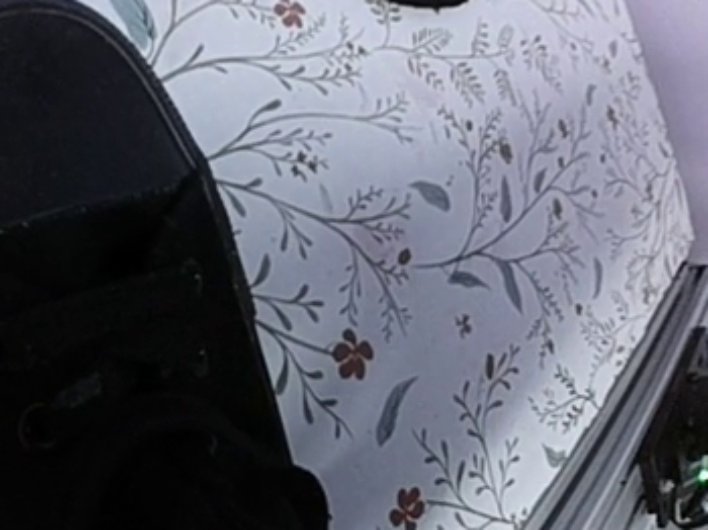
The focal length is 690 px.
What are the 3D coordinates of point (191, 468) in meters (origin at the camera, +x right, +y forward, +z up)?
(-0.030, 0.122, -0.038)

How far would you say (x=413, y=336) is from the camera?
0.845 feet

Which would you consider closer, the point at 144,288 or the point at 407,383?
the point at 144,288

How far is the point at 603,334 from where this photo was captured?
0.393m

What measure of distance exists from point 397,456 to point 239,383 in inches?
4.18

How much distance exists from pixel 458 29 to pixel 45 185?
253 millimetres

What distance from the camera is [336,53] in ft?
0.820

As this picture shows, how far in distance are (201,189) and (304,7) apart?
4.76 inches

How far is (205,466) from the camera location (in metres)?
0.124

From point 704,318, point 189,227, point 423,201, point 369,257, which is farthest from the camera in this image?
point 704,318

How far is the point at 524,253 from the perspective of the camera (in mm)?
332

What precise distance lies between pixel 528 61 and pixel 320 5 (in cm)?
16.9

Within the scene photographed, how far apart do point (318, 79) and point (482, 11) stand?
0.148 meters

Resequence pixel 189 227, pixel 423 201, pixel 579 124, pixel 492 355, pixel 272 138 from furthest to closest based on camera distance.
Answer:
pixel 579 124, pixel 492 355, pixel 423 201, pixel 272 138, pixel 189 227

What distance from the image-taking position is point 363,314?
23.8 cm

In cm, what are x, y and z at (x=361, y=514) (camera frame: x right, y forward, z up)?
(0.3, 22.4, -8.5)

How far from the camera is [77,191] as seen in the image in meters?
0.118

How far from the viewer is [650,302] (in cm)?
46.9

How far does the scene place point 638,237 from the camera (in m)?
0.467

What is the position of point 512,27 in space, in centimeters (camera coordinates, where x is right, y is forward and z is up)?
(9.0, 36.7, 13.3)

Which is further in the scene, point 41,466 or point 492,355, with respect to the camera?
point 492,355

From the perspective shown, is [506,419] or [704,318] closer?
[506,419]
